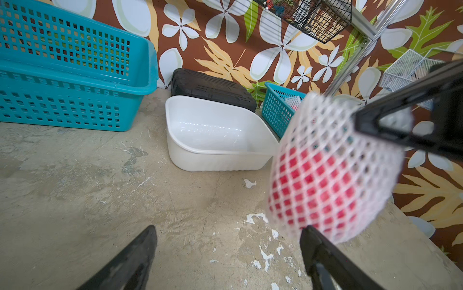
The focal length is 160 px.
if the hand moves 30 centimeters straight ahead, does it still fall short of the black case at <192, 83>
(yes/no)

yes

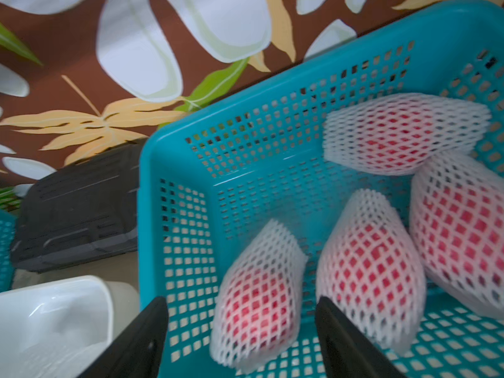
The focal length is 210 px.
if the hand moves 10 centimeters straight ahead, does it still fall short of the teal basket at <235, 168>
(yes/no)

yes

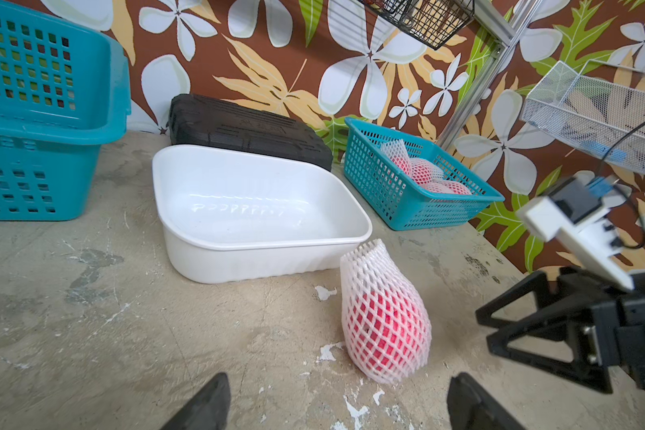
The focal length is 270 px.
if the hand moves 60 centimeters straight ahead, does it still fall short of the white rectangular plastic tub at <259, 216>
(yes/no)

no

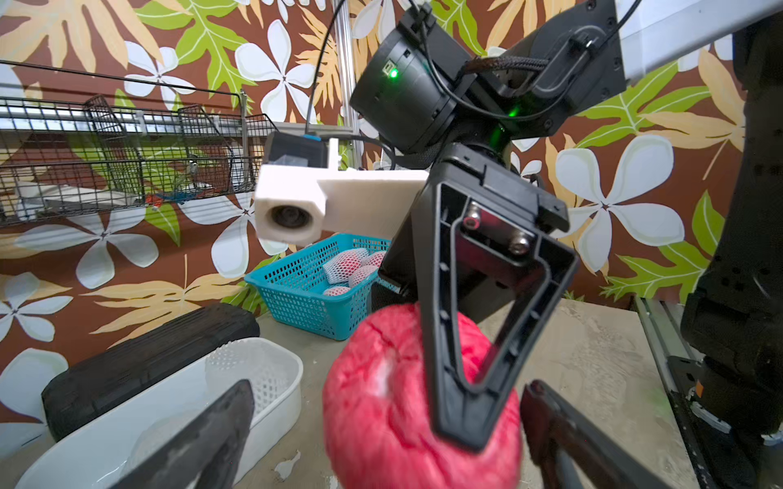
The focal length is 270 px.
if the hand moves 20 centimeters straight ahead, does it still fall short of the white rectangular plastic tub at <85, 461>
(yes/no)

no

